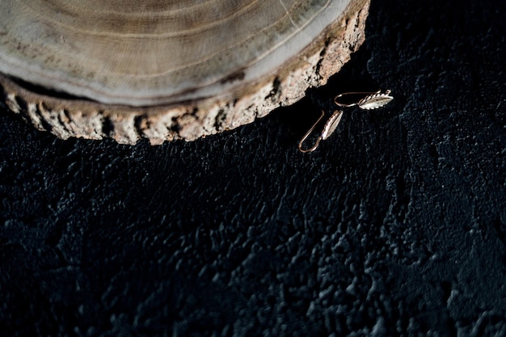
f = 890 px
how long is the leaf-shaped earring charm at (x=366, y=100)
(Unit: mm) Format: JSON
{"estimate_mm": 22}

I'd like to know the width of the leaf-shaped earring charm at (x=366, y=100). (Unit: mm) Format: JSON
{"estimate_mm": 6}

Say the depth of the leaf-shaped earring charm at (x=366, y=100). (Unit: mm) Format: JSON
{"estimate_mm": 331}

